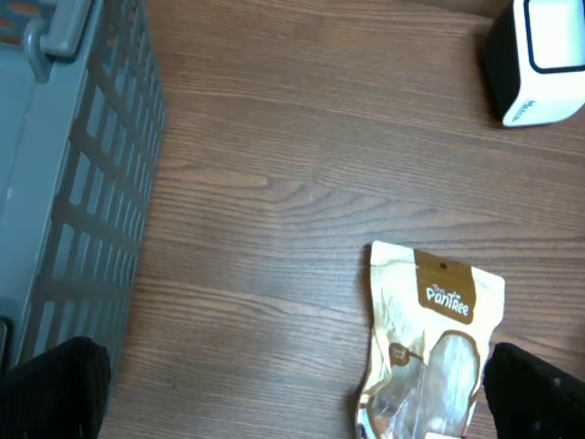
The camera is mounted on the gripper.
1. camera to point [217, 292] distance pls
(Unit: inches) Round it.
Its depth is about 15 inches.
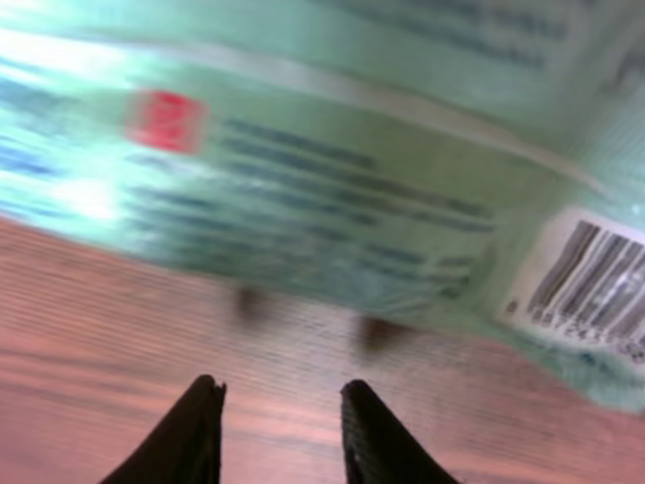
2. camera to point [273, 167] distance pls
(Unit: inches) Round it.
Its depth is about 3 inches.
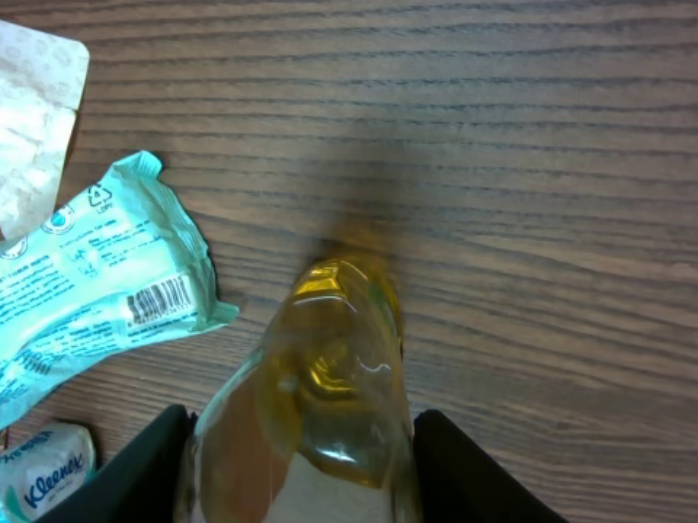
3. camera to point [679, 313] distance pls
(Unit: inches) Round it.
Its depth is about 8 inches.
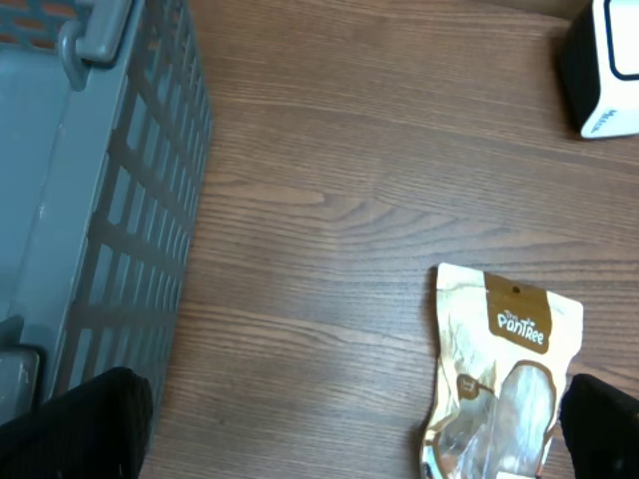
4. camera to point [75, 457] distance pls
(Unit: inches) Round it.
Its depth is about 3 inches.
